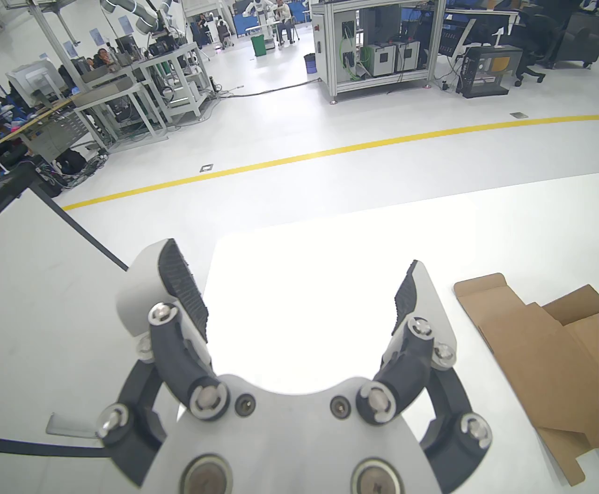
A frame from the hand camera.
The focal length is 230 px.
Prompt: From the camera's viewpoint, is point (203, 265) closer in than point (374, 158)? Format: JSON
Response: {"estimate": true}

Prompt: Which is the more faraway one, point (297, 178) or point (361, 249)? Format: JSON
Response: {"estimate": "point (297, 178)"}

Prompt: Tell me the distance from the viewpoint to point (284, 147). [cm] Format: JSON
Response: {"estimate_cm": 213}

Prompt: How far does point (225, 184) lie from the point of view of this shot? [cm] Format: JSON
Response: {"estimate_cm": 194}

